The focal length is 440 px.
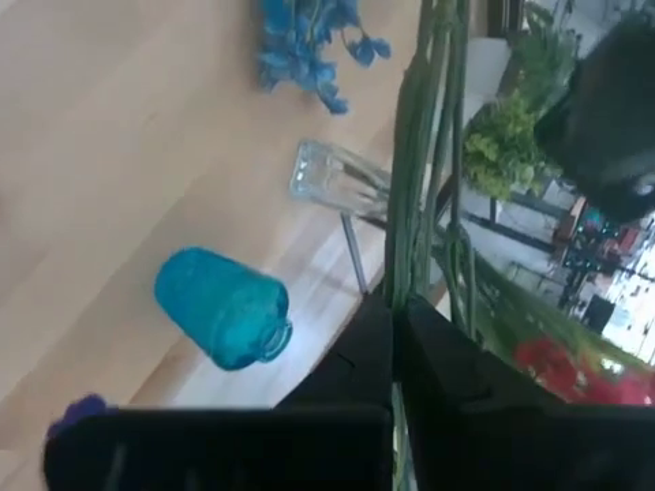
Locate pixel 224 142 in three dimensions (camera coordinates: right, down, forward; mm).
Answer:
(-73, -73, 314)

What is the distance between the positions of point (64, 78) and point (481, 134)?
0.380 metres

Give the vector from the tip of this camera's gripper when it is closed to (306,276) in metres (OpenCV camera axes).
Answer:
(-0.036, 0.015, 0.375)

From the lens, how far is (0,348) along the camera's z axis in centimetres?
24.9

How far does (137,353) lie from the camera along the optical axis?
1.093ft

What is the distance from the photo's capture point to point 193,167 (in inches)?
11.88

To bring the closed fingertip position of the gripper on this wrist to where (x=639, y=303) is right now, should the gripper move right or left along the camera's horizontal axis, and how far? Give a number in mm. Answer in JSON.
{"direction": "right", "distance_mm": 2433}

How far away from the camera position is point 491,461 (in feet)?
0.182

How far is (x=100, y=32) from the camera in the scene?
0.221m

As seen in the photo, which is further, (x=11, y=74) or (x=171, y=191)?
(x=171, y=191)

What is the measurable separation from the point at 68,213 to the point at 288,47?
164 millimetres

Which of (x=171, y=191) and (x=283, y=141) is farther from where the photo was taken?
(x=283, y=141)

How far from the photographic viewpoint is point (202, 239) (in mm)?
337

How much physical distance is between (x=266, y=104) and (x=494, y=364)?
0.298 metres

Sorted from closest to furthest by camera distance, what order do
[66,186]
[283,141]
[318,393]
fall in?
[318,393]
[66,186]
[283,141]

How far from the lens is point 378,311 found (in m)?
0.094

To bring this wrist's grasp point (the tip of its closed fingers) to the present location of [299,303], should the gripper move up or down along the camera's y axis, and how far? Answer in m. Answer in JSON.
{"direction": "down", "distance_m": 0.046}

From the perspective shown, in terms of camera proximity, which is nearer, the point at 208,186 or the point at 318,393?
the point at 318,393

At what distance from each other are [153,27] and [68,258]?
0.454ft

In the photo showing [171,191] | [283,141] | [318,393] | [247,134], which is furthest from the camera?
[283,141]

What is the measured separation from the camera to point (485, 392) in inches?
2.44

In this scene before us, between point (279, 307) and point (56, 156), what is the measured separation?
0.158 metres

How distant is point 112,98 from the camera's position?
0.240m

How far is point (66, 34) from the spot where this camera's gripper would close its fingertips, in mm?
207

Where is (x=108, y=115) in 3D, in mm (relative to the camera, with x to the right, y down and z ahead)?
(-119, -71, 242)

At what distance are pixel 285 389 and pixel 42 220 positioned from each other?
23.1cm

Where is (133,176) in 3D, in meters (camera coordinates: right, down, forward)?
(-0.117, -0.042, 0.270)
